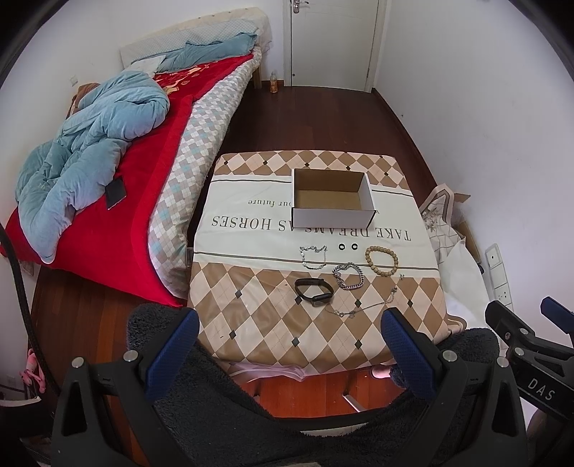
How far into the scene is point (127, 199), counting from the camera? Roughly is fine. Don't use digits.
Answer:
Nineteen inches
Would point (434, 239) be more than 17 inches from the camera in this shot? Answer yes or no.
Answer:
Yes
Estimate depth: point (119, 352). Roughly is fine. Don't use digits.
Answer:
Twenty-eight inches
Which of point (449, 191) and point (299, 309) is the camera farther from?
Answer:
Point (449, 191)
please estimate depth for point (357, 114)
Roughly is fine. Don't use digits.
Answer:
Sixty-three inches
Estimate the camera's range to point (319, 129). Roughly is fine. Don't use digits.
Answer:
Fifty-seven inches
